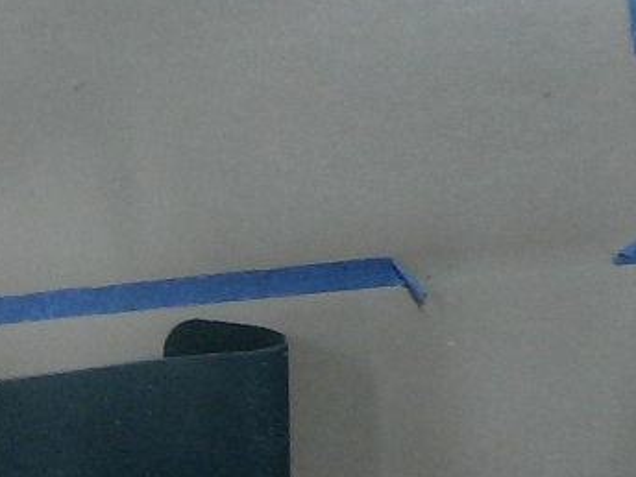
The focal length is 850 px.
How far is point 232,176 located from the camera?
0.292 metres

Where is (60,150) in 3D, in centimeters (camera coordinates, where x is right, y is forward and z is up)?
(-9.1, 29.9, 3.1)

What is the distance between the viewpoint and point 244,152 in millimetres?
291

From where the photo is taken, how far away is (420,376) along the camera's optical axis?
0.288m

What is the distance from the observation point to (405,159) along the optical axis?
0.284 m

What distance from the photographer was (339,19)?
284 millimetres

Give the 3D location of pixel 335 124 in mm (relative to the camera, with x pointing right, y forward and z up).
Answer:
(6, 286, 38)

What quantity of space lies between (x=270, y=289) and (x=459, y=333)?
2.53 inches

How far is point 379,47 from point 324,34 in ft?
0.064

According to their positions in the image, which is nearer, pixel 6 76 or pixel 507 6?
pixel 507 6

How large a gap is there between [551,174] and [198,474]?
0.493ft

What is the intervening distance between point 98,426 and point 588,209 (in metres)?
0.177

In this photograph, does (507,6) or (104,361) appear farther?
(104,361)

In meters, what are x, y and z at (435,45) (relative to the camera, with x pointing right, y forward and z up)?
(0.039, 0.281, 0.064)

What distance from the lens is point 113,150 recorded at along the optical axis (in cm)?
29.6

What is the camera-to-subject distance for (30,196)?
0.986ft

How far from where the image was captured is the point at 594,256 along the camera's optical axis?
279 millimetres

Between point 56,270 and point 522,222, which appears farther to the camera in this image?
point 56,270

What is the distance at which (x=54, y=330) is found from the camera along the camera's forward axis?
30.2cm

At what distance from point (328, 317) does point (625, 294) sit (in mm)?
97

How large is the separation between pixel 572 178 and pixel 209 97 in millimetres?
124
